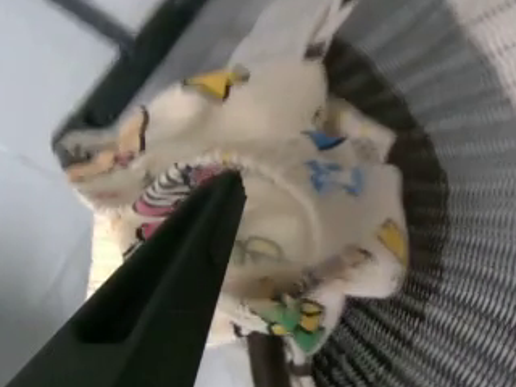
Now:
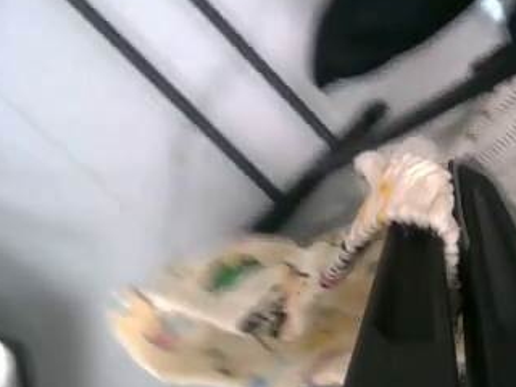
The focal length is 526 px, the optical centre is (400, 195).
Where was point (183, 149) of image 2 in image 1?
out of view
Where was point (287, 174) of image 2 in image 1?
[137, 2]
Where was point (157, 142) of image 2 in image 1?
out of view
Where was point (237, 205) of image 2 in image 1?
[62, 58]
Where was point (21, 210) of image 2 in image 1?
out of view
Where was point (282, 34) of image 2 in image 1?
out of view
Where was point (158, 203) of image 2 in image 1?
out of view
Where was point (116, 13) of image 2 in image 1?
out of view
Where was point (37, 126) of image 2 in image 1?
out of view
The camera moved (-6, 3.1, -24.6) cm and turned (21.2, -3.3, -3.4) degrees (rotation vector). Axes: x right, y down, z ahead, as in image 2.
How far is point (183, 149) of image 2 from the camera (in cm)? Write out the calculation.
Same point in image 1: out of view, so can't triangulate
Depth by eye ≈ 78.7 cm
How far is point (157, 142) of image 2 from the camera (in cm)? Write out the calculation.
Same point in image 1: out of view, so can't triangulate
Depth by eye ≈ 77.0 cm
